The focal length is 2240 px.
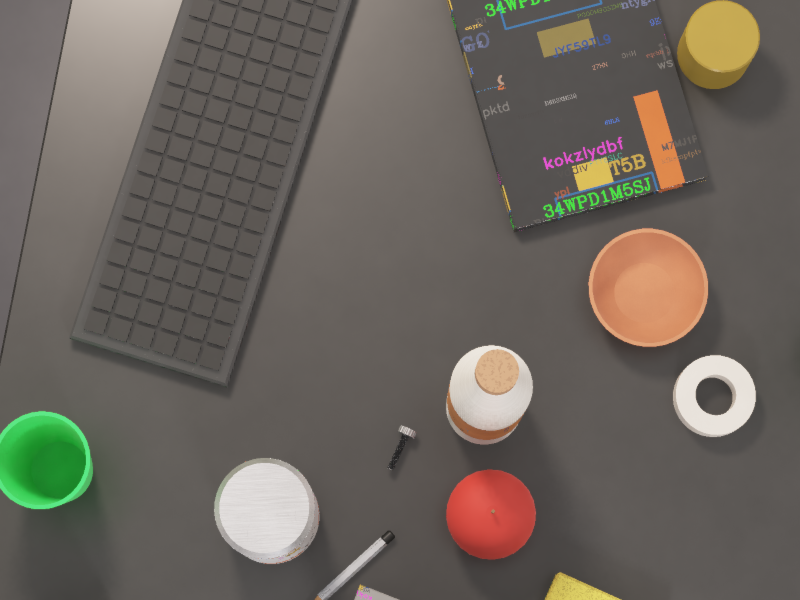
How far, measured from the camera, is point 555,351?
1.771 m

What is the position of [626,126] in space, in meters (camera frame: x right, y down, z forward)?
(0.180, -0.138, 1.783)

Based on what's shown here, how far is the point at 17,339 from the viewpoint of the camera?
1772 millimetres

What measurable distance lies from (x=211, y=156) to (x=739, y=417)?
463mm

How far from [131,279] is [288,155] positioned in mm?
158

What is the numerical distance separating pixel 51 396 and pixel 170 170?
201mm

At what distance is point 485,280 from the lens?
5.839ft

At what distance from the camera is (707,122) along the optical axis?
180.0cm

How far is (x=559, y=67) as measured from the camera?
179.0 cm

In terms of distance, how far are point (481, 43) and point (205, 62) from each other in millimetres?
221

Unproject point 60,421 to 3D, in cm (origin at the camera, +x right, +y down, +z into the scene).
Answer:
(-25.3, 9.1, 167.3)

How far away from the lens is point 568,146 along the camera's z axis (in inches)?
70.09

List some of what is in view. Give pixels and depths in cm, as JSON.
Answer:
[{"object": "bowl", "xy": [648, 287], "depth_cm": 177.5}]

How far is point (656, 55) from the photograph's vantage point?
1792mm

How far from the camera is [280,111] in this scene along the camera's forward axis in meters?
1.786
